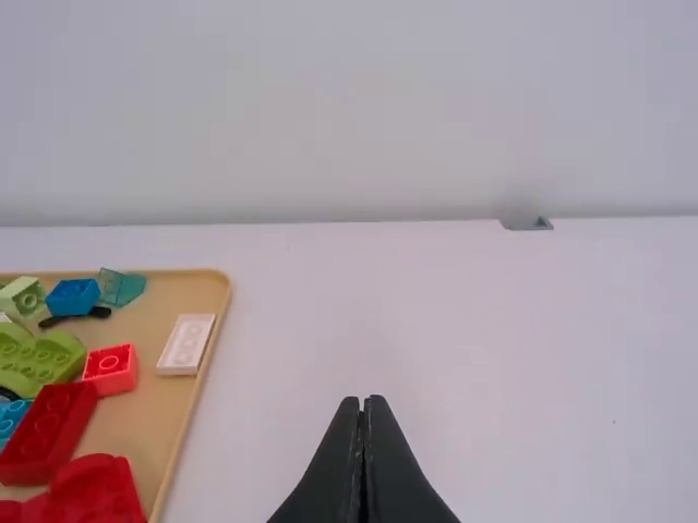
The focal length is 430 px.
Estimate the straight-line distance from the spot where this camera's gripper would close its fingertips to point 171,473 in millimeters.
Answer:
237

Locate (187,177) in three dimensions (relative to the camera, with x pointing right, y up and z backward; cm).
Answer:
(-22.5, 11.6, -55.6)

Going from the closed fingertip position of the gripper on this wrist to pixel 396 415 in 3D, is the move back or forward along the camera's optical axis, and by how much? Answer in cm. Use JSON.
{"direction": "forward", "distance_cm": 22.0}

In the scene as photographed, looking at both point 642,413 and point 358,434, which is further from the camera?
point 642,413

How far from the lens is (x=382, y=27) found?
474mm

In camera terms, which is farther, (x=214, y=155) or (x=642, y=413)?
(x=214, y=155)

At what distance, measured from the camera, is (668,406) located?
32.2 centimetres

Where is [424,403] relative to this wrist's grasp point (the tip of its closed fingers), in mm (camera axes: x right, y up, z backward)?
(50, -71, -229)

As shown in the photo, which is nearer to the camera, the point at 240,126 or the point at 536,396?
the point at 536,396

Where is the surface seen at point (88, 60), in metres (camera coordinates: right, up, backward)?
(-0.304, 0.232, -0.475)

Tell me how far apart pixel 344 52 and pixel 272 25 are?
0.084 meters

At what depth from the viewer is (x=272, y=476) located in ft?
0.902

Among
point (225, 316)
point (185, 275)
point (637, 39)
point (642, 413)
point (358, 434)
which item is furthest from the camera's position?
point (637, 39)

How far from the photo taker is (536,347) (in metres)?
0.375

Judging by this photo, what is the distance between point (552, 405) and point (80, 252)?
52.5 centimetres

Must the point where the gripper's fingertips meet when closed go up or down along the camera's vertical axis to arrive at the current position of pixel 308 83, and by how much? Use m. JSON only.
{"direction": "up", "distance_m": 0.250}

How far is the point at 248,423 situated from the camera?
0.308 meters

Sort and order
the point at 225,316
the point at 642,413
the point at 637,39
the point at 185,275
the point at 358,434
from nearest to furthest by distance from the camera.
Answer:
the point at 358,434, the point at 642,413, the point at 225,316, the point at 185,275, the point at 637,39

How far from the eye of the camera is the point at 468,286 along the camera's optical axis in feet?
1.476

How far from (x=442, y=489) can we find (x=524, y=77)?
464 millimetres

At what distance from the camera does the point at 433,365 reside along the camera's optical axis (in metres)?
0.356

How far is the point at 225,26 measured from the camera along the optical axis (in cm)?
46.5

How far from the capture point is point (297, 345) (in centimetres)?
37.4

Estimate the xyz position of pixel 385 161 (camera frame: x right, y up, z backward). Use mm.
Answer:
(35, 136, -557)

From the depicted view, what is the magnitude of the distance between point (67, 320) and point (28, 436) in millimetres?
149

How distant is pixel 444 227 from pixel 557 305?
183 mm

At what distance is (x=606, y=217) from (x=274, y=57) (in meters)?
0.497
